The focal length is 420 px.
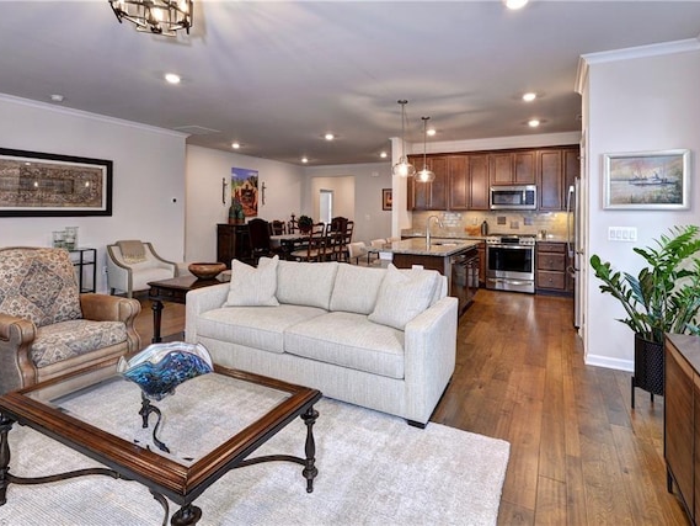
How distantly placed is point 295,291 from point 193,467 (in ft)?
7.09

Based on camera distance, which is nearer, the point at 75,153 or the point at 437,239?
the point at 75,153

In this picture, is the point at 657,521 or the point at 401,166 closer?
the point at 657,521

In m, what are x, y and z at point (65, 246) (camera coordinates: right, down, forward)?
(-3.65, -0.21, 5.42)

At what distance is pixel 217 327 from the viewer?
10.2 feet

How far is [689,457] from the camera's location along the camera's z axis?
148 cm

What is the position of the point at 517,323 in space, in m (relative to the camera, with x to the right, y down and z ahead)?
(1.95, 0.70, 4.81)

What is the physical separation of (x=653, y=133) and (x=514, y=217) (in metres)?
3.99

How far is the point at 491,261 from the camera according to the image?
6.81 meters

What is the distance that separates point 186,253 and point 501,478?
7493mm

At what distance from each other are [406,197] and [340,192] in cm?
545

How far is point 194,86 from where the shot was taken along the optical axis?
4324 millimetres

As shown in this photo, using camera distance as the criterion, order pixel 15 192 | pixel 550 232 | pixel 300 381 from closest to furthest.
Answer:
pixel 300 381
pixel 15 192
pixel 550 232

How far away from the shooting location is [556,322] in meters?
4.85

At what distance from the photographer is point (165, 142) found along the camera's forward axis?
21.5 ft

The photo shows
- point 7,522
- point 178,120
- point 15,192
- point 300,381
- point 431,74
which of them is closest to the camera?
point 7,522

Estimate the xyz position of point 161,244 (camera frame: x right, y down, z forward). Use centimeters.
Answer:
(-300, -29, 669)

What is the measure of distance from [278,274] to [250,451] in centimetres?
218

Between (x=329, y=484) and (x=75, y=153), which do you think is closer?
(x=329, y=484)

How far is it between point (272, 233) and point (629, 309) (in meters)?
7.71

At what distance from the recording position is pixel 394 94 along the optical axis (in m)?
4.50

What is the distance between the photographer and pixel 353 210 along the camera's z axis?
38.2 feet

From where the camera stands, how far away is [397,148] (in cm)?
697
